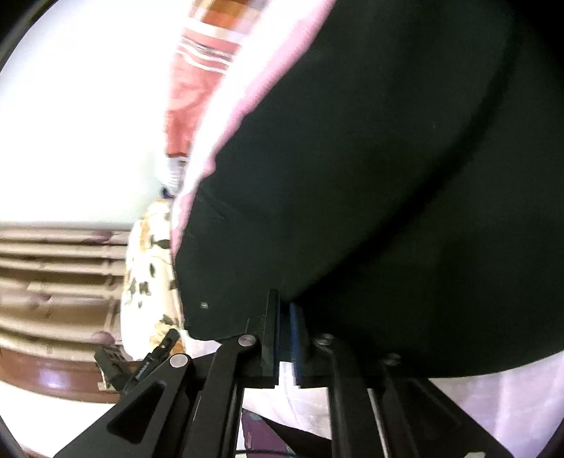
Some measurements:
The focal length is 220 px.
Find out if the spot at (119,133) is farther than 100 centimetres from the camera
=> no
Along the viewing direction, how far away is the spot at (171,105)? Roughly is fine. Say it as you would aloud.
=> forty-one centimetres
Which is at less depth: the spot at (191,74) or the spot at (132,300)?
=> the spot at (191,74)
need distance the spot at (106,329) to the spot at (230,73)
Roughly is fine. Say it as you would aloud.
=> one hundred fifteen centimetres
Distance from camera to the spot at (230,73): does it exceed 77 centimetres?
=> no
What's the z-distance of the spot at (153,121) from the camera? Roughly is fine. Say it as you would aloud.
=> fifty-five centimetres
